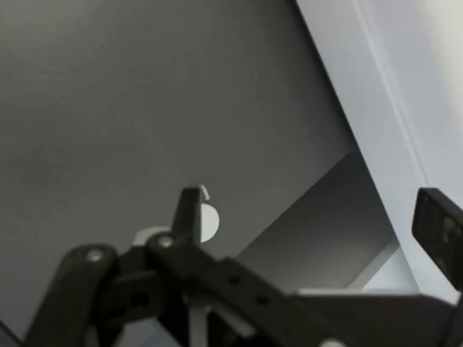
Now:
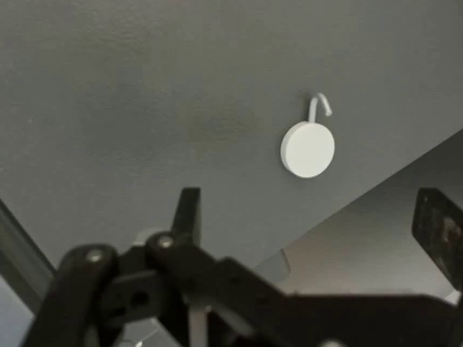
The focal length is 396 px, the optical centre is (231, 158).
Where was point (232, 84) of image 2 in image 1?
[135, 187]
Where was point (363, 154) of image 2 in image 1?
[240, 216]
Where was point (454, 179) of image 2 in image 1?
[314, 220]
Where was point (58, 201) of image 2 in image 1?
[17, 292]
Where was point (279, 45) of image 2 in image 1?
[165, 156]
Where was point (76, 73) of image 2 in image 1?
[23, 201]
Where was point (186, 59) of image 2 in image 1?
[100, 177]
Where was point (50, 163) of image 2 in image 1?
[9, 266]
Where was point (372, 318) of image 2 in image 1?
on the gripper
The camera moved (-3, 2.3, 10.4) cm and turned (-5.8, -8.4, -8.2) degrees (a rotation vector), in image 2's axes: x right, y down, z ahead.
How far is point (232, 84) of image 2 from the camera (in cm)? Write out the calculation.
In image 1: (135, 187)
Lens distortion: small
With the camera's turn undone = (135, 187) rotated by (5.8, 8.4, 8.2) degrees = (194, 137)
Disparity in y = 137 − 84 = 53 px
Pixels from centre = 137 − 158 = -21 px
Depth = (focal length × move down − pixels from centre × move ahead) / disparity = (396 × 2.3 − (-21) × 10.4) / 53 = (910.8 − (-218.4)) / 53 = 1129.2 / 53 = 21.3 cm
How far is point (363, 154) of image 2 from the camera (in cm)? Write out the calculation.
In image 1: (240, 216)
Lens distortion: small
With the camera's turn undone = (240, 216) rotated by (5.8, 8.4, 8.2) degrees = (293, 181)
Disparity in x = 293 − 363 = -70 px
Pixels from centre = 293 − 231 = 62 px
Depth = (focal length × move right − pixels from centre × move ahead) / disparity = (396 × (-3) − 62 × 10.4) / (-70) = (-1188 − 644.8) / (-70) = -1832.8 / (-70) = 26.2 cm
